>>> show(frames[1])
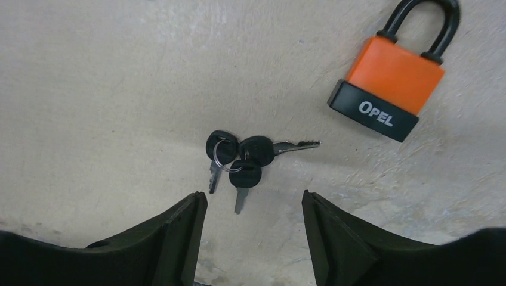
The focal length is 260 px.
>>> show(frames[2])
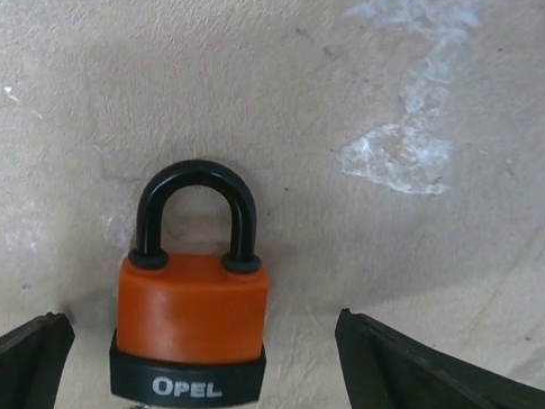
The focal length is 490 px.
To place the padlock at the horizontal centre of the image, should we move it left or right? right
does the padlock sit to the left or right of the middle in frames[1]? right
